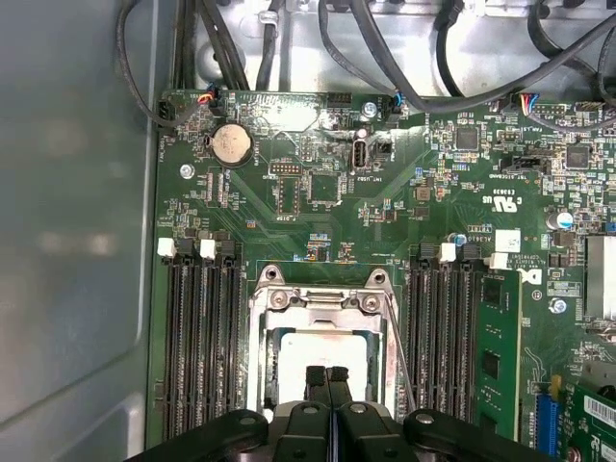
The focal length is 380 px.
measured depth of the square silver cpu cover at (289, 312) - 19.0 cm
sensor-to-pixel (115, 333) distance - 16.9 cm
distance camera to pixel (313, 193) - 19.9 cm
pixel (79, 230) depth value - 14.0 cm
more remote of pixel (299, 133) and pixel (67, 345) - pixel (299, 133)
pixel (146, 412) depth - 19.8 cm
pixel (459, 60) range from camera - 21.3 cm
